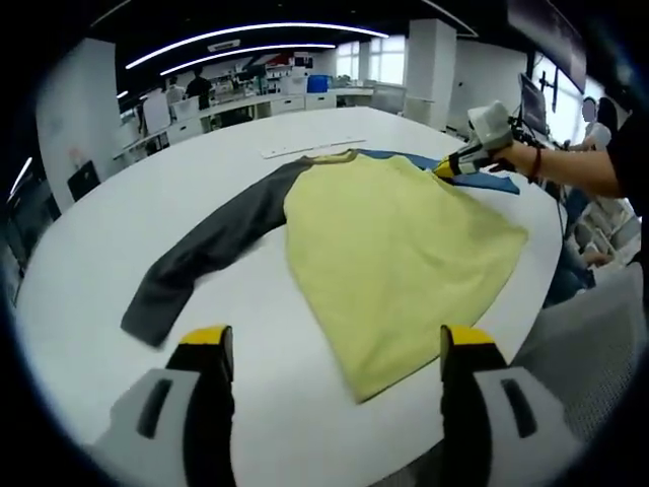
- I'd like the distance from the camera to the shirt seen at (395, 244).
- approx. 26.3 centimeters
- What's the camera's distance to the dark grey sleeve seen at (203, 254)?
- approx. 23.7 centimeters
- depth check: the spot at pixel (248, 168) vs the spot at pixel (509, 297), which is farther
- the spot at pixel (248, 168)
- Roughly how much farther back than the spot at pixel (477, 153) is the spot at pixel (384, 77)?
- approx. 414.9 centimeters
